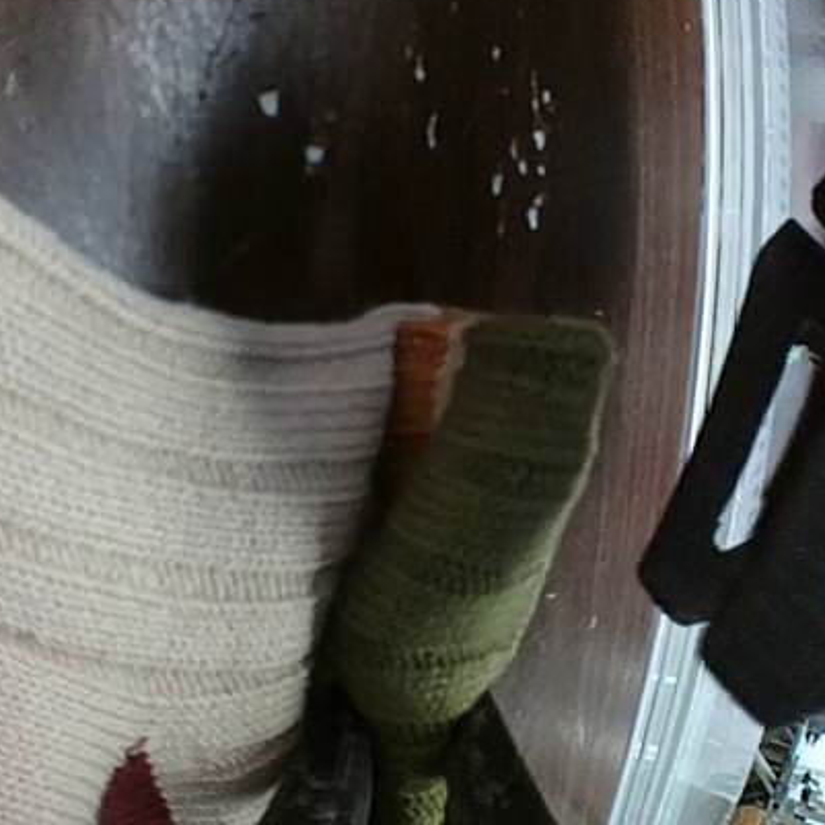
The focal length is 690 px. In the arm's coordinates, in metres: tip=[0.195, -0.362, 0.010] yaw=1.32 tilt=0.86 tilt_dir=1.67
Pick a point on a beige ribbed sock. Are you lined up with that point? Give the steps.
Beige ribbed sock: pixel (40, 505)
Spot straight below the gripper: (378, 695)
Offset right in the picture: about -0.044 m
Offset up in the picture: about 0.043 m
Picture right, in the arm's axes = (cos(yaw), sin(yaw)) = (cos(1.32), sin(1.32)) = (0.248, 0.969)
Picture up, in the arm's axes = (-sin(yaw), cos(yaw)) = (-0.969, 0.248)
Move = offset right * picture right + offset up * picture up = -0.044 * (0.248, 0.969) + 0.043 * (-0.969, 0.248) = (-0.053, -0.032) m
New position = tip + move = (0.195, -0.362) + (-0.053, -0.032) = (0.142, -0.394) m
Distance to move = sqrt((-0.053)^2 + (-0.032)^2) = 0.062 m
Lined up (within 0.02 m)? 0.062 >= 0.02, so no
